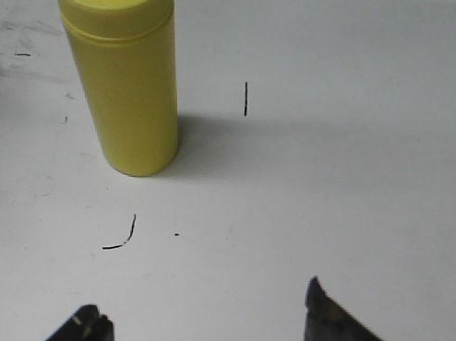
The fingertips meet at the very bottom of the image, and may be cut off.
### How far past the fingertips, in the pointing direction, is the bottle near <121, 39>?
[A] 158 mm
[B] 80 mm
A

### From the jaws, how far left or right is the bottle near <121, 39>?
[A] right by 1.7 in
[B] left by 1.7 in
B

